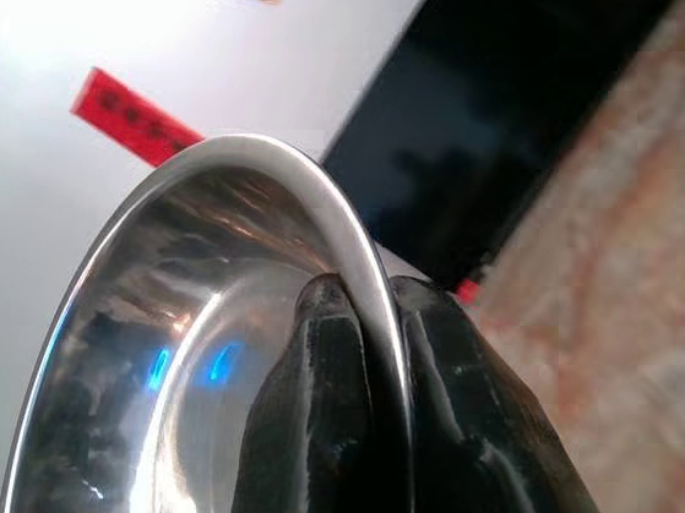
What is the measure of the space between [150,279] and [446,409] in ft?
0.46

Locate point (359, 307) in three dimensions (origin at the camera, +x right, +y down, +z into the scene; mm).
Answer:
(3, 8, 80)

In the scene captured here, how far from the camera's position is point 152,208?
15.8 centimetres

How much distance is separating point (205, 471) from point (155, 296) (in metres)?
0.06

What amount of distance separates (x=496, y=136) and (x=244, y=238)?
0.88 m

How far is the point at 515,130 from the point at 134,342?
2.938 ft

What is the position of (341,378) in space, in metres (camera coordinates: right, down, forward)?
(0.000, 0.016, 0.063)

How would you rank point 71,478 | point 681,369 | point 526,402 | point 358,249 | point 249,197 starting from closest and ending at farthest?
point 526,402 < point 358,249 < point 249,197 < point 71,478 < point 681,369

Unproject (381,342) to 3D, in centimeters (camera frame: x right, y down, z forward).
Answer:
(0.6, 1.3, 7.5)

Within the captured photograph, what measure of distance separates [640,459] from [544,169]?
2.180ft

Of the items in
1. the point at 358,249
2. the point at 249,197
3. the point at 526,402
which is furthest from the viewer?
the point at 249,197

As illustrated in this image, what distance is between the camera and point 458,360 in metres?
0.07

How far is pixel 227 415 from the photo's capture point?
162mm

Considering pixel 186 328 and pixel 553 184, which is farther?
pixel 553 184

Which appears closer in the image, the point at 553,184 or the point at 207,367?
the point at 207,367

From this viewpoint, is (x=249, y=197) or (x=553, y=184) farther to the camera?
(x=553, y=184)

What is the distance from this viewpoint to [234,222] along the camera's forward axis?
0.15 meters

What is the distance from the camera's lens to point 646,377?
403mm

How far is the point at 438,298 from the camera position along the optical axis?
0.08m

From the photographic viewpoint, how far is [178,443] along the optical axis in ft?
0.56

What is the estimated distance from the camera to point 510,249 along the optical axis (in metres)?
0.88

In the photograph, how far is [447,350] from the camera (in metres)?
0.07

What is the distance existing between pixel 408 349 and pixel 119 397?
145mm
